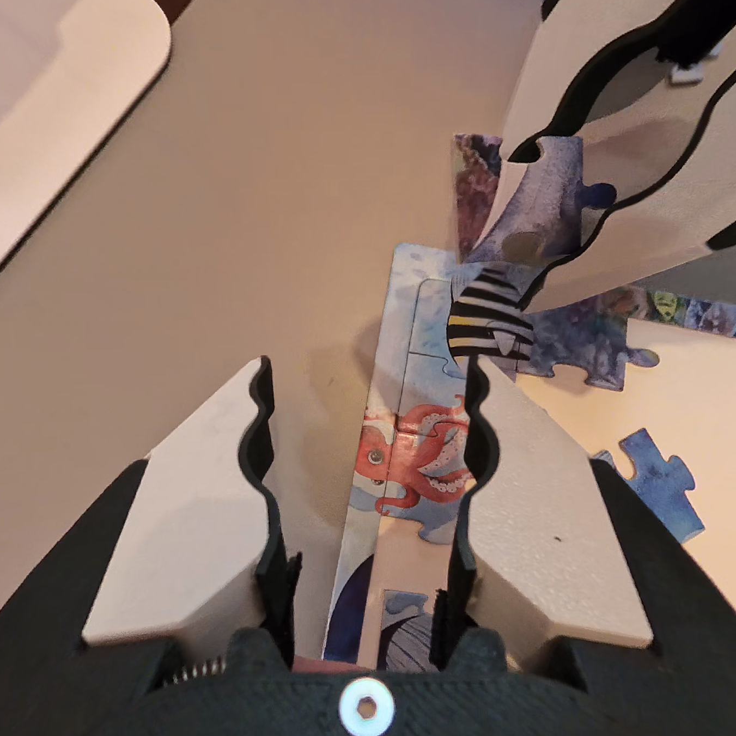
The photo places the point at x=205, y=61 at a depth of 0.218 metres.
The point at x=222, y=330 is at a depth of 0.187 metres.
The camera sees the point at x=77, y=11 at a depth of 0.217 metres.
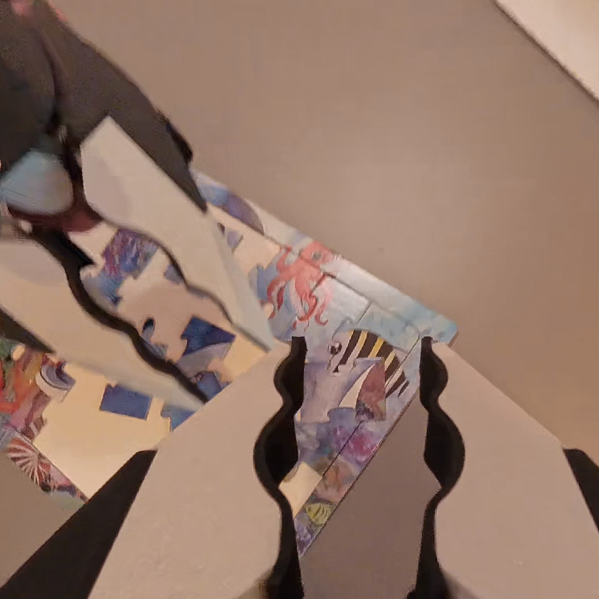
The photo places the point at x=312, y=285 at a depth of 0.309 metres.
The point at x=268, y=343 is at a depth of 0.240 metres.
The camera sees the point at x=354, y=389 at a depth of 0.277 metres.
